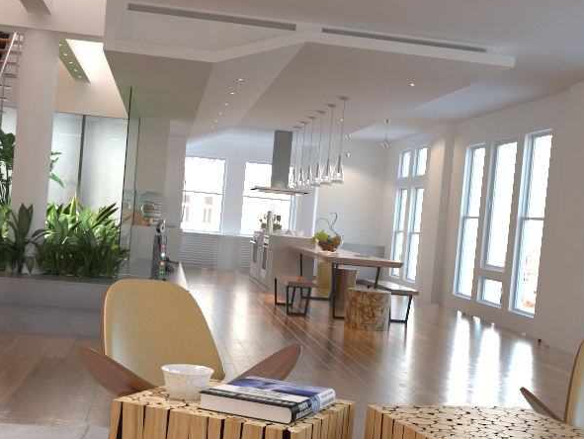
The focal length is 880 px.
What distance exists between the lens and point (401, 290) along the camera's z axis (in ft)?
32.4

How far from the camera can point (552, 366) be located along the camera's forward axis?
747 cm

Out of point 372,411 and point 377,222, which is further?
point 377,222

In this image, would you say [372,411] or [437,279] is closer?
[372,411]

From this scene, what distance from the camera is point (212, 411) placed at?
2360 millimetres

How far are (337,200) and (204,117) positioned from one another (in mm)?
5723

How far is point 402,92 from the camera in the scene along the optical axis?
9.42 m

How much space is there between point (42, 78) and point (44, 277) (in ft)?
5.96

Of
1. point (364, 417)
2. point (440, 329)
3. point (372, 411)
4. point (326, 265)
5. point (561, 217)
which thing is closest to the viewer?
point (372, 411)

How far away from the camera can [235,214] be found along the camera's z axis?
17121 millimetres

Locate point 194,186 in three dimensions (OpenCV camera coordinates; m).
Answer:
(-1.90, -0.64, 17.15)

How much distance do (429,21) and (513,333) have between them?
432 cm

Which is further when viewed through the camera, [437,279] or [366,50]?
[437,279]

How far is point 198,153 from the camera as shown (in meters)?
17.0

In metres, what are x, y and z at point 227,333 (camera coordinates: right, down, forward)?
(-0.57, 1.02, 7.81)

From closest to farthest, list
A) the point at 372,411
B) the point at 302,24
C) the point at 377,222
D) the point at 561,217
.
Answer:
the point at 372,411, the point at 302,24, the point at 561,217, the point at 377,222

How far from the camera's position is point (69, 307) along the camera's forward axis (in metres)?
7.47

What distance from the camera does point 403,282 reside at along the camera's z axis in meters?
15.1

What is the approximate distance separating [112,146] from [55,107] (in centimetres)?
92

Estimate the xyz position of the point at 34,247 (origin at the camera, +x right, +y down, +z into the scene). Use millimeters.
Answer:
(-2363, 261, 8088)

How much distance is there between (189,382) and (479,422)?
84 cm

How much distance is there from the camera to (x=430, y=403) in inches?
211

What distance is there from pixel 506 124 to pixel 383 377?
5.80 metres
